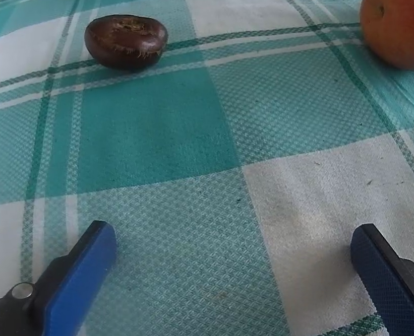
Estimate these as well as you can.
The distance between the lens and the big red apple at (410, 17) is 128 mm.
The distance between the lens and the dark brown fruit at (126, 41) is 152 mm.
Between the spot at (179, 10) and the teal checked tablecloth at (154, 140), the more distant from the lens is the spot at (179, 10).
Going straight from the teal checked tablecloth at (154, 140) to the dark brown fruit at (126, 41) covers 57 mm.
